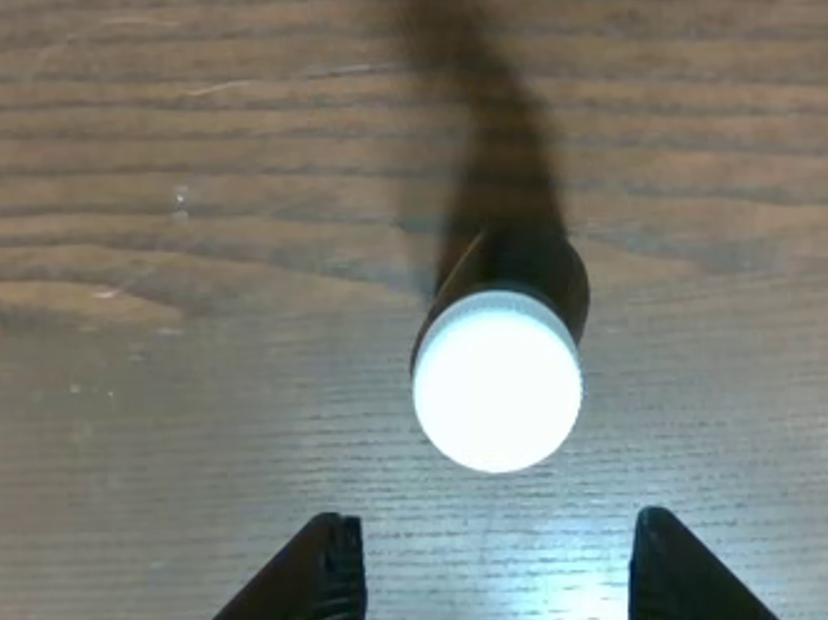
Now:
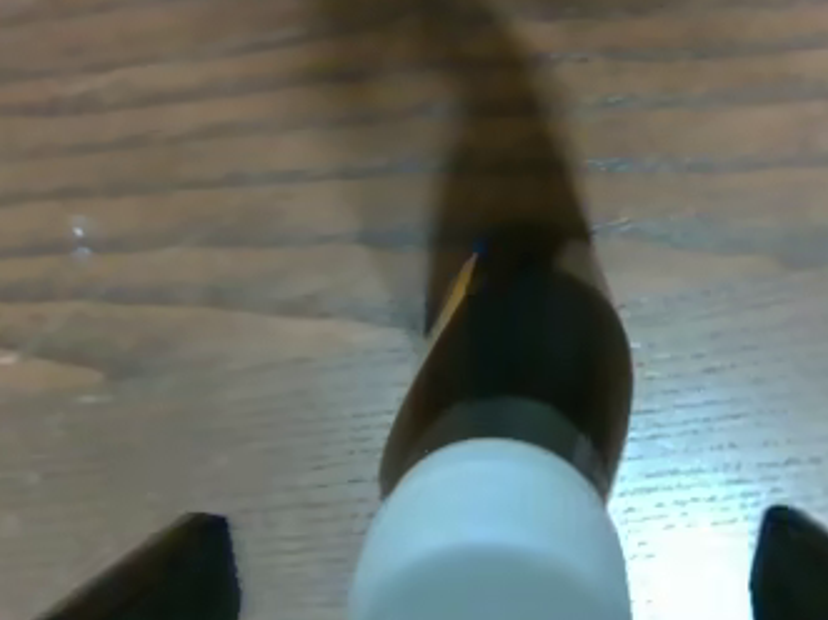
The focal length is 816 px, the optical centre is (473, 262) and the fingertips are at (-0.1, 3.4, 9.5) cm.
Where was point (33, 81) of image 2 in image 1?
[167, 83]
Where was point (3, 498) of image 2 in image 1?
[83, 409]
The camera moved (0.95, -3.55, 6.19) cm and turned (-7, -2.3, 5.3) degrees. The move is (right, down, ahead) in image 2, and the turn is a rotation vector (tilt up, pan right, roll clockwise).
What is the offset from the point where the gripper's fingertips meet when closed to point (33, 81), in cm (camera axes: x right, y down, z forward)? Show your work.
Same point in image 1: (167, 83)
Lens distortion: small
Without the rotation = (167, 83) rotated by (7, 2.3, -5.3) degrees = (174, 7)
Disparity in x = 174 − 33 = 141 px
Pixels from centre = 174 − 473 = -299 px
Depth = (focal length × move right − pixels from centre × move ahead) ÷ disparity = (816 × 0.95 − (-299) × 6.19) ÷ 141 = (775.2 − (-1850.81)) ÷ 141 = 2626.01 ÷ 141 = 18.6 cm
Right of the camera = (x − centre x) × depth ÷ focal length = (33 − 473) × 18.6 ÷ 816 = -10.0 cm
Down from the camera = (y − centre y) × depth ÷ focal length = (81 − 262) × 18.6 ÷ 816 = -4.1 cm
Offset = (right, down, depth) − fingertips = (-10.0, -4.1, 18.6) − (-0.1, 3.4, 9.5) = (-9.9, -7.5, 9.1) cm
Between the fingers? no
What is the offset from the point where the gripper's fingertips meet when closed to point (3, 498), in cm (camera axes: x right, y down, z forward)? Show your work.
Same point in image 1: (83, 409)
Lens distortion: small
Without the rotation = (83, 409) rotated by (7, 2.3, -5.3) degrees = (139, 339)
Disparity in y = 339 − 498 = -159 px
Pixels from centre = 339 − 262 = 77 px
Depth = (focal length × move down − pixels from centre × move ahead) ÷ disparity = (816 × (-3.55) − 77 × 6.19) ÷ (-159) = (-2896.8 − 476.63) ÷ (-159) = -3373.43 ÷ (-159) = 21.2 cm
Right of the camera = (x − centre x) × depth ÷ focal length = (3 − 473) × 21.2 ÷ 816 = -12.2 cm
Down from the camera = (y − centre y) × depth ÷ focal length = (498 − 262) × 21.2 ÷ 816 = 6.1 cm
Offset = (right, down, depth) − fingertips = (-12.2, 6.1, 21.2) − (-0.1, 3.4, 9.5) = (-12.1, 2.7, 11.7) cm
Between the fingers? no
